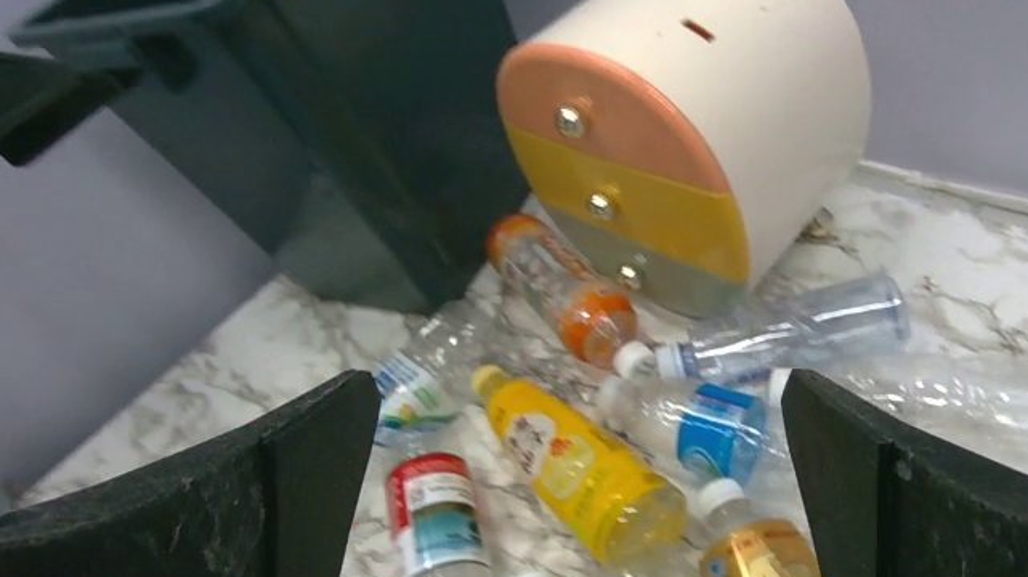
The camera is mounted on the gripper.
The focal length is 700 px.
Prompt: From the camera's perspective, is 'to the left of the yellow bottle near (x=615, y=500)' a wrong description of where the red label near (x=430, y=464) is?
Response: no

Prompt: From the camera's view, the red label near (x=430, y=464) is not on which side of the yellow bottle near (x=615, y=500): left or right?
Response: right

